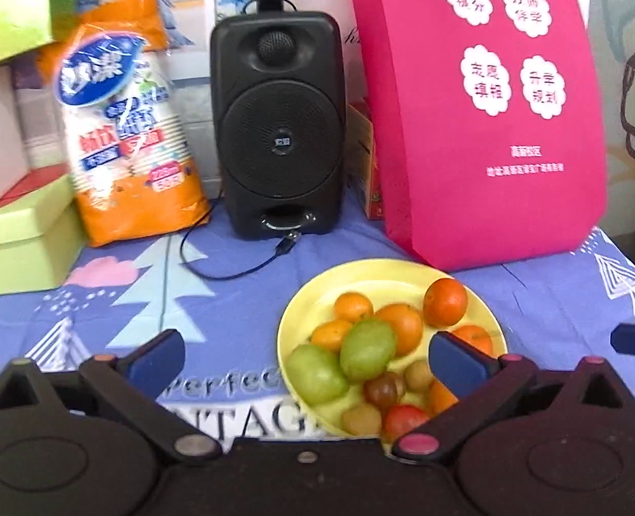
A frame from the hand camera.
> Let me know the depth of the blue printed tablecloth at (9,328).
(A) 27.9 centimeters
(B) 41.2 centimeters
A
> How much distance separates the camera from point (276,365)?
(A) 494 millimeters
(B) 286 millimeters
B
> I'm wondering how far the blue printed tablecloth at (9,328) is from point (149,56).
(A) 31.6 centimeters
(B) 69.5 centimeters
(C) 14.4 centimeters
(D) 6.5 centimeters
A
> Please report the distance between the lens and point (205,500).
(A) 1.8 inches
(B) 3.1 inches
A
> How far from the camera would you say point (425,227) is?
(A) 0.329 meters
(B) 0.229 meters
A
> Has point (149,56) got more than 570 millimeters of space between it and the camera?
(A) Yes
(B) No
B
